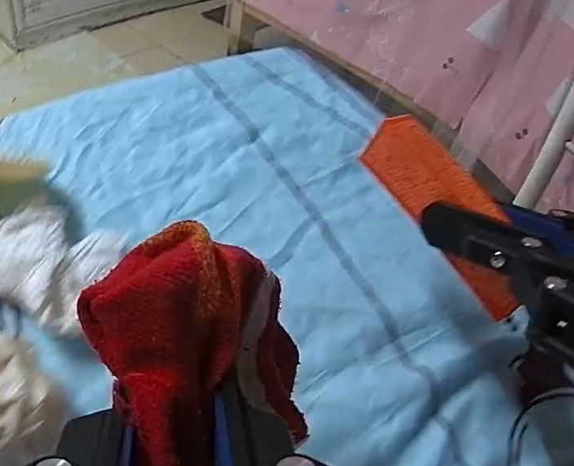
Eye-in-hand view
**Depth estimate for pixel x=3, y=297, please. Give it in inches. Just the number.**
8.0

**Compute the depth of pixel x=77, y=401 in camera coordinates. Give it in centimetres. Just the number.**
18.1

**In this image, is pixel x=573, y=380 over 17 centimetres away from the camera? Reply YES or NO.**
YES

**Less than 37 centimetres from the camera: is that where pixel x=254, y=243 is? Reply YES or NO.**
YES

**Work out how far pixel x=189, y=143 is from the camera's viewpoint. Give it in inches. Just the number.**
11.8

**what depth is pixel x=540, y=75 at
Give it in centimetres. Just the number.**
111.9

